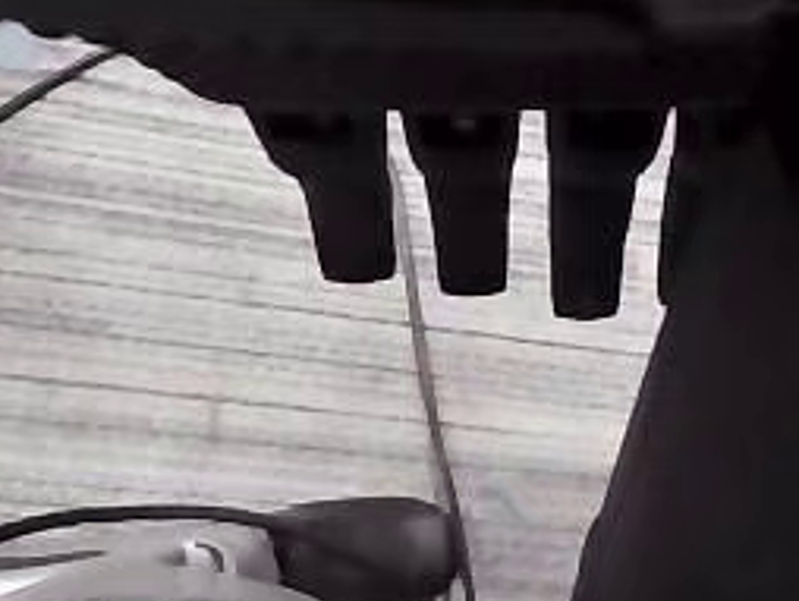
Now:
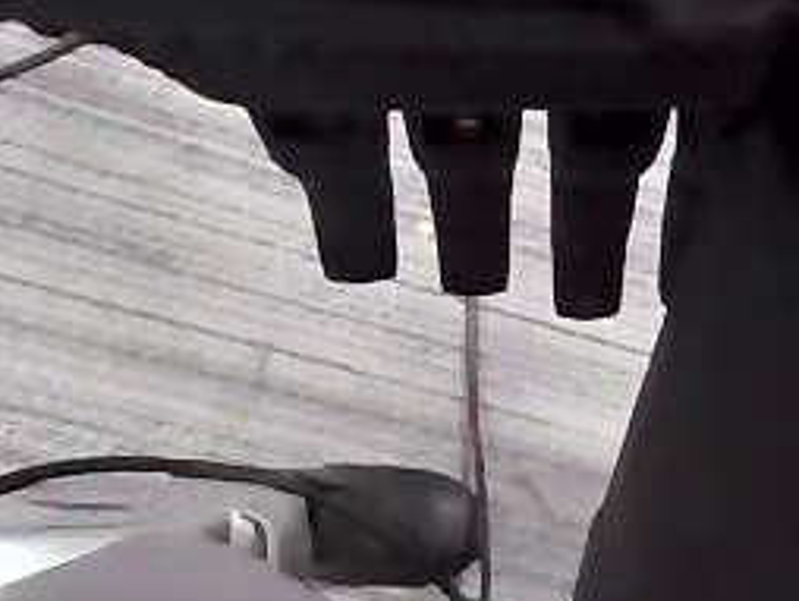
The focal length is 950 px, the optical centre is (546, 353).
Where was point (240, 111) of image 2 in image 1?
on the gripper
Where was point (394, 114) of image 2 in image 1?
on the gripper
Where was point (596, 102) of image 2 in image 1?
on the gripper
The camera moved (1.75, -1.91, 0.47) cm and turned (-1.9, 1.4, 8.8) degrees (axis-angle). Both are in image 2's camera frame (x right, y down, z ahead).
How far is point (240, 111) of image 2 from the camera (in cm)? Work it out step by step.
Same point in image 1: it moves with the camera, so can't triangulate
Depth by eye ~ 5.6 cm
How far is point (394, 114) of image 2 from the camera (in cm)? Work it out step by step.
Same point in image 1: it moves with the camera, so can't triangulate
Depth by eye ~ 7.3 cm
